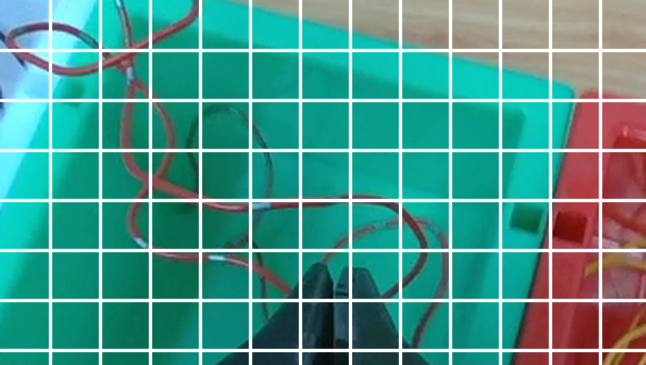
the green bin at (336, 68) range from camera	19.5 cm.
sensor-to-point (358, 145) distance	23.7 cm.
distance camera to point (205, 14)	20.2 cm.
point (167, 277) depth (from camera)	25.7 cm.
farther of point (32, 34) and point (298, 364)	Point (32, 34).
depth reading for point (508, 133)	19.5 cm.
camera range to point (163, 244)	25.2 cm.
